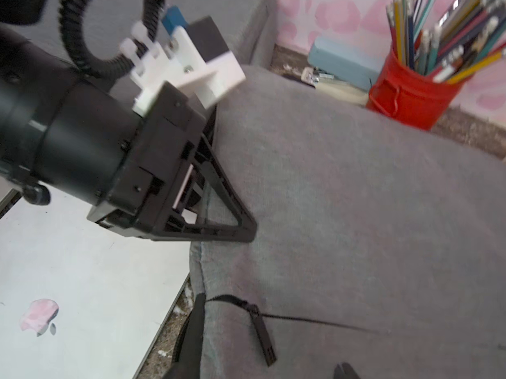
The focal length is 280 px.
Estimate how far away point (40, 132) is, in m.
0.13
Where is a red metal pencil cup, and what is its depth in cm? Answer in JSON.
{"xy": [404, 96], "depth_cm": 31.6}
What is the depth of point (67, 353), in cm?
25.0
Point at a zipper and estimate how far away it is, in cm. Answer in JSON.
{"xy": [257, 317], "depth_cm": 18.3}
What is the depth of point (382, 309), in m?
0.22
